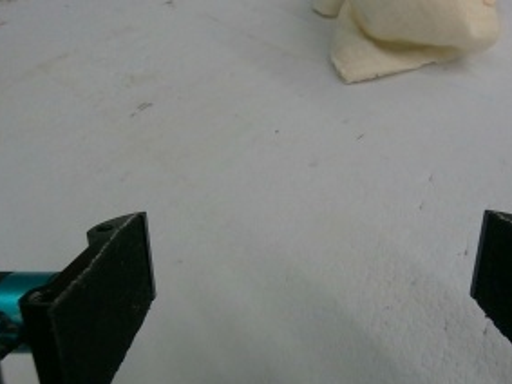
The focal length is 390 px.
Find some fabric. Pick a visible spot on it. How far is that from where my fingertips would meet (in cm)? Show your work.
Where the fingertips would meet: at (301, 239), depth ≈ 11.2 cm
Fabric: at (397, 35), depth ≈ 23.0 cm
Forward = object depth - fingertip depth = 23.0 - 11.2 = 11.8 cm
Right of the fingertips ≈ 6.5 cm
Down from the fingertips ≈ -11.3 cm
Total distance = √(forward² + right² + down²) = √(11.8² + 6.5² + (-11.3)²) = 17.6 cm
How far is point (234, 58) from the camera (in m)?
0.262
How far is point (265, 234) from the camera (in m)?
0.168
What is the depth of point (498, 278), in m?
0.089
